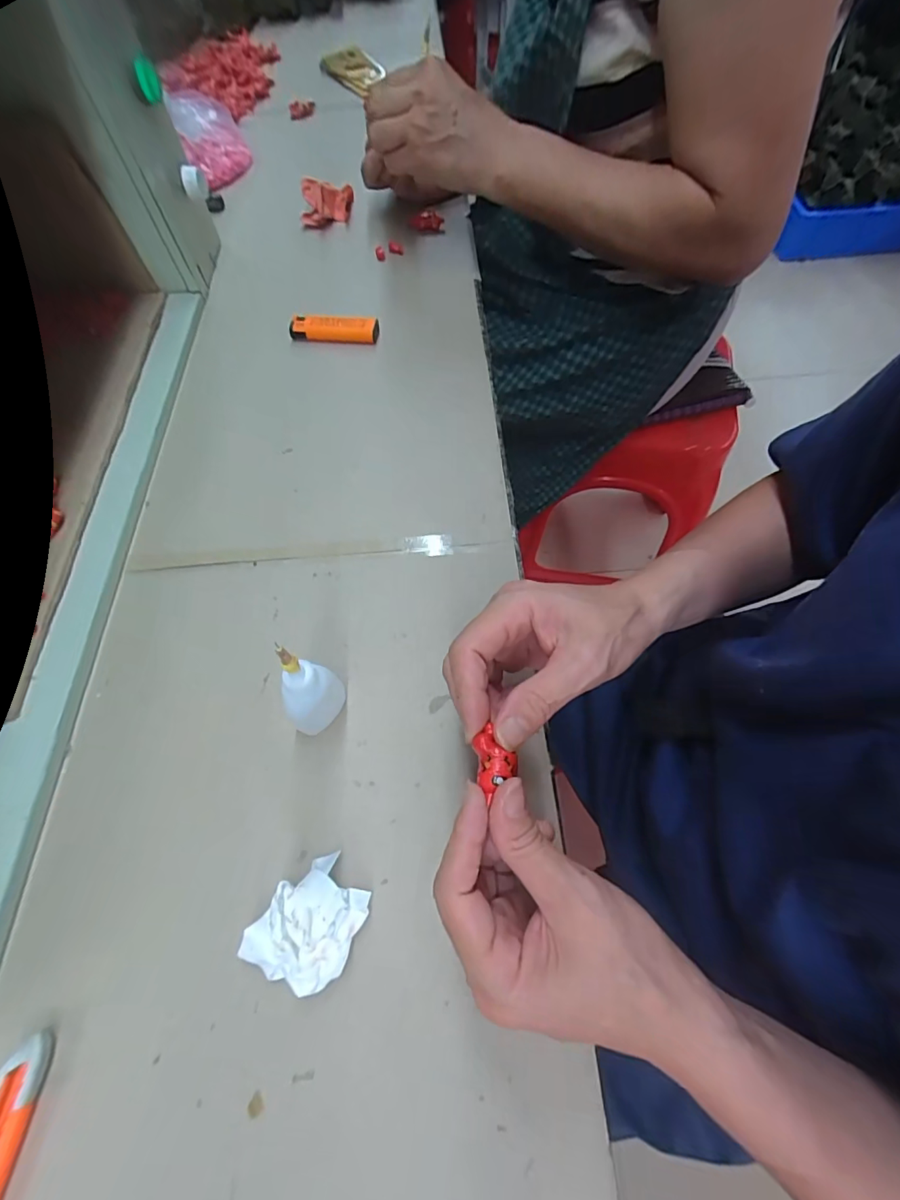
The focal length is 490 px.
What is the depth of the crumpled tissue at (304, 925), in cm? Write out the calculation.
Endpoints: (339, 853), (255, 966)
Real size ≈ 7.0 cm
Size in the image = √((339 - 255)² + (966 - 853)²) = 141 px
Depth = focal length · real size / size in the image = 490 · 7.0 / 141 = 24.3 cm
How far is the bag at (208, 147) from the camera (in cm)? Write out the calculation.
Endpoints: (180, 91), (228, 186)
Real size ≈ 12.9 cm
Size in the image = √((228 - 180)² + (186 - 91)²) = 106 px
Depth = focal length · real size / size in the image = 490 · 12.9 / 106 = 59.6 cm
